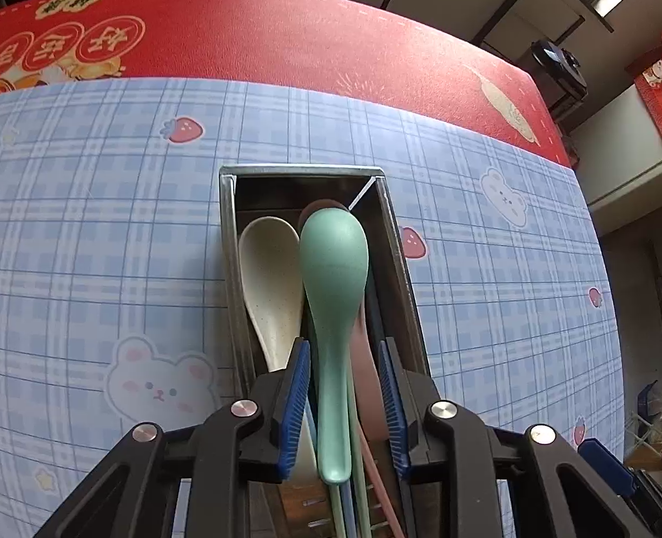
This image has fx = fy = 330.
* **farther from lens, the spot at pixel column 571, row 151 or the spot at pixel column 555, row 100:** The spot at pixel column 571, row 151.
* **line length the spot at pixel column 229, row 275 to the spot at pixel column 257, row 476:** 99 millimetres.
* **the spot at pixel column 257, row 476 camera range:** 65 millimetres.
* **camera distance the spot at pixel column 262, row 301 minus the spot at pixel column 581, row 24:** -628 millimetres.
